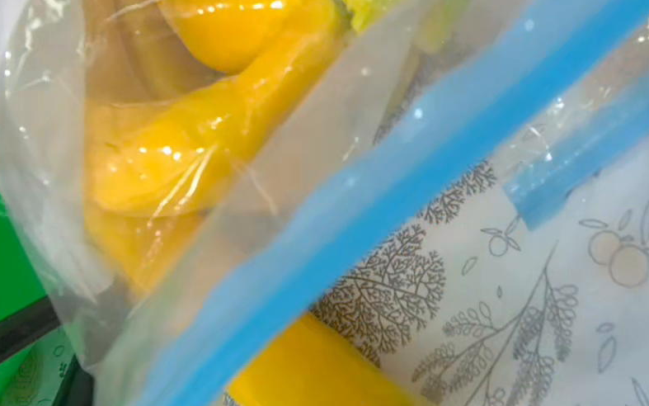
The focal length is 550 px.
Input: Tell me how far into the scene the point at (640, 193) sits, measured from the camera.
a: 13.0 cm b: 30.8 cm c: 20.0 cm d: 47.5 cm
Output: a: 13.0 cm
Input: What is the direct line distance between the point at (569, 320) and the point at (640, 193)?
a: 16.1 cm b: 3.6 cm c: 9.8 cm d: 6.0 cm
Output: b: 3.6 cm
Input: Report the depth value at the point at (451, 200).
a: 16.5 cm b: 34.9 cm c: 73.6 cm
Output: a: 16.5 cm
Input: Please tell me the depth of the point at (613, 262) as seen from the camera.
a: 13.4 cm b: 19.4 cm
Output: a: 13.4 cm
